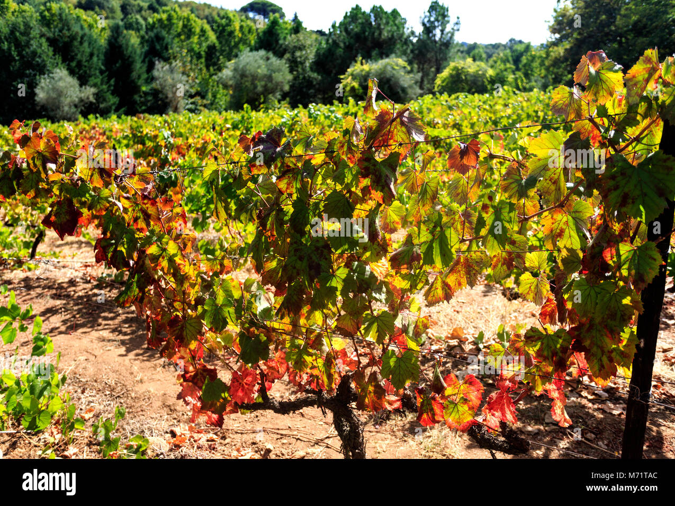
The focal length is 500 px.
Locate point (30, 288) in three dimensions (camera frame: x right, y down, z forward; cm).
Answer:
(-340, 40, 558)

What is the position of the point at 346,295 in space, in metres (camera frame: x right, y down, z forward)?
(0.03, 0.14, 1.64)

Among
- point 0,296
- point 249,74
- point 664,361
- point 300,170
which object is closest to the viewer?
point 300,170

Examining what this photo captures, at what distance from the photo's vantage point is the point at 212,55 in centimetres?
6476

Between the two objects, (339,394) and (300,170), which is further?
(339,394)

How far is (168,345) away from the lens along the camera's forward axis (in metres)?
2.16

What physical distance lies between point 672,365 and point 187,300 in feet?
10.5

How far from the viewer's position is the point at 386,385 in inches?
85.2

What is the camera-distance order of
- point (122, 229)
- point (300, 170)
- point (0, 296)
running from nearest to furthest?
point (300, 170)
point (122, 229)
point (0, 296)

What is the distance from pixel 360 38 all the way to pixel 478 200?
44920mm

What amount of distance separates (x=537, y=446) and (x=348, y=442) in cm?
119

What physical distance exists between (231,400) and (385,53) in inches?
1820

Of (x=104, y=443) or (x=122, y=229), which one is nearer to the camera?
(x=122, y=229)

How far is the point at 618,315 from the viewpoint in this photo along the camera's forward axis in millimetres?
1504

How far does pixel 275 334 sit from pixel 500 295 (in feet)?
11.2

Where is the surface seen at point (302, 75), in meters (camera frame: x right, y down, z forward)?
(-2.70, -13.47, 38.14)

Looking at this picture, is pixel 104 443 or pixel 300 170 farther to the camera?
pixel 104 443

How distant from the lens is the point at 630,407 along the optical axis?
1882 millimetres

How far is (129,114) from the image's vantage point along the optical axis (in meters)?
37.9

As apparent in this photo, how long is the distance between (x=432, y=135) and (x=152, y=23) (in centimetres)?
6273

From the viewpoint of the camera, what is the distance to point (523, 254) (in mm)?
1899

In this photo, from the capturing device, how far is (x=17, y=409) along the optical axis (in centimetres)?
251

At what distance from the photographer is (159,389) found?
3514mm
